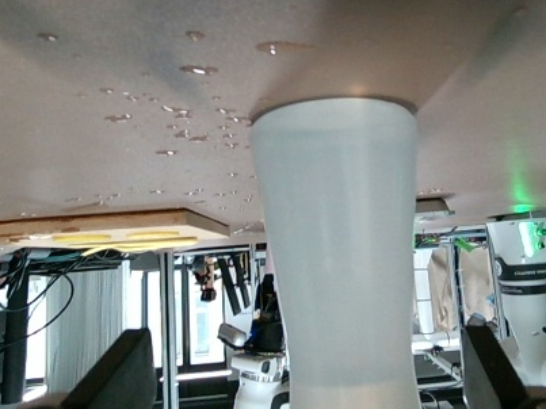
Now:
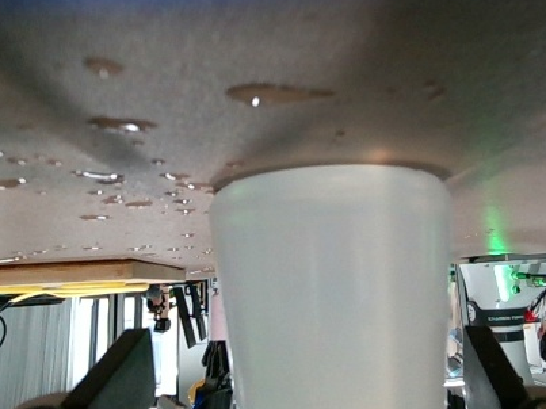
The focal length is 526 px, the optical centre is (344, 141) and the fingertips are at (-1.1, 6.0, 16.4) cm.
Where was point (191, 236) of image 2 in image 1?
[235, 176]
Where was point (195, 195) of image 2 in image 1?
[238, 129]
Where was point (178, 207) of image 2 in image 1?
[226, 142]
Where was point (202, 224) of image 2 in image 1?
[244, 160]
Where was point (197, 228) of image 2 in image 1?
[239, 165]
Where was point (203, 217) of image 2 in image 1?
[245, 152]
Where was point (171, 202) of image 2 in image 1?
[221, 136]
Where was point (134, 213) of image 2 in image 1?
[195, 148]
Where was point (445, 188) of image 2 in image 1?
[413, 121]
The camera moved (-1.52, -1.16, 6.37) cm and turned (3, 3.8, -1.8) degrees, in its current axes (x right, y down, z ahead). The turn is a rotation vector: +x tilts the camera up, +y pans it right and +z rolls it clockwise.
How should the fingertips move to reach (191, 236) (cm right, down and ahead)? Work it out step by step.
Same point in image 1: (235, 176)
Lens distortion: small
Corrected for the turn = (235, 176) rotated by (-3, -3.8, 1.8) degrees = (196, 201)
Disparity in y = 201 - 236 = -35 px
Pixels from centre = 201 - 141 = 60 px
Depth = (focal length * move down - pixels from centre * move ahead) / disparity = (526 * (-1.16) - 60 * 6.37) / (-35) = (-610.16 - 382.2) / (-35) = -992.36 / (-35) = 28.4 cm
Right of the camera = (x - centre x) * depth / focal length = (191 - 344) * 28.4 / 526 = -8.3 cm
Down from the camera = (y - centre y) * depth / focal length = (236 - 141) * 28.4 / 526 = 5.1 cm
From the fingertips = (right, down, depth) - fingertips = (-8.3, 5.1, 28.4) - (-1.1, 6.0, 16.4) = (-7.2, -0.9, 12.0) cm
Between the fingers? no
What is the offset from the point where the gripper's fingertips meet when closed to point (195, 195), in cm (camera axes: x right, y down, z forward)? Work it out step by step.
Same point in image 1: (238, 129)
Lens distortion: small
Corrected for the turn = (238, 129) rotated by (-3, -3.8, 1.8) degrees = (201, 153)
Disparity in y = 153 - 195 = -42 px
Pixels from centre = 153 - 141 = 12 px
Depth = (focal length * move down - pixels from centre * move ahead) / disparity = (526 * (-1.16) - 12 * 6.37) / (-42) = (-610.16 - 76.44) / (-42) = -686.6 / (-42) = 16.3 cm
Right of the camera = (x - centre x) * depth / focal length = (195 - 344) * 16.3 / 526 = -4.6 cm
Down from the camera = (y - centre y) * depth / focal length = (195 - 141) * 16.3 / 526 = 1.7 cm
From the fingertips = (right, down, depth) - fingertips = (-4.6, 1.7, 16.3) - (-1.1, 6.0, 16.4) = (-3.5, -4.3, -0.1) cm
Between the fingers? no
